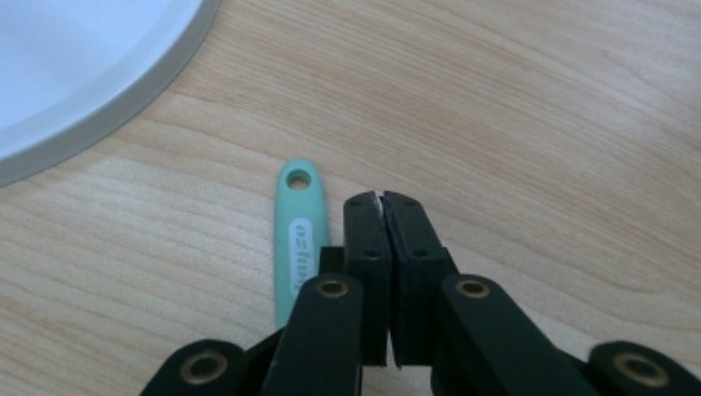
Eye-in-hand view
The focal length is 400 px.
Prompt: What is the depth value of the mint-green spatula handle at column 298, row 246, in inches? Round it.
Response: 5 in

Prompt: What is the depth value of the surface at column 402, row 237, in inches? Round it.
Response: 3 in

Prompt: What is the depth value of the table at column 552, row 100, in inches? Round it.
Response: 6 in

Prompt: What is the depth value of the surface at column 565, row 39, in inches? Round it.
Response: 7 in

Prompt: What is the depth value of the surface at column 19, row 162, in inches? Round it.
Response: 5 in

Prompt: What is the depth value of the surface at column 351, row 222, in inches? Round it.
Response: 4 in

